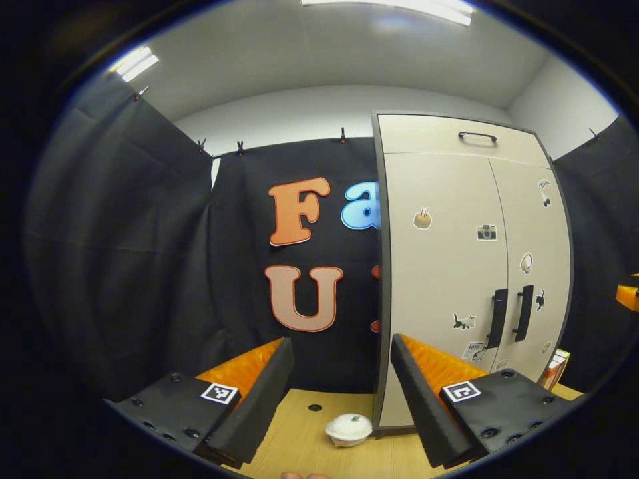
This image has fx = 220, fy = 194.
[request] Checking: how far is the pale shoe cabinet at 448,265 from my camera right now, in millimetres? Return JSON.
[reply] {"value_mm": 361}
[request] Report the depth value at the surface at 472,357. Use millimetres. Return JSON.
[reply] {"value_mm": 306}
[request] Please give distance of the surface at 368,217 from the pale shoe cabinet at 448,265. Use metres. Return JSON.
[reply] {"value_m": 0.528}
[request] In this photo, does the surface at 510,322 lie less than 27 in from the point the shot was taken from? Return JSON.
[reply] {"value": true}
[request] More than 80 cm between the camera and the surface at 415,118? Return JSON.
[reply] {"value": false}
